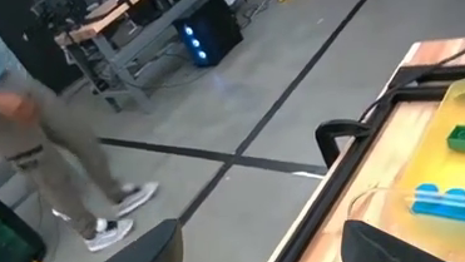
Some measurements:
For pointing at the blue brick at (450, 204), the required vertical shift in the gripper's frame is down.
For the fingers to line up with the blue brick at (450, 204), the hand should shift 238 mm right.
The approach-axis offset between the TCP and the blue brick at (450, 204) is 319 mm.
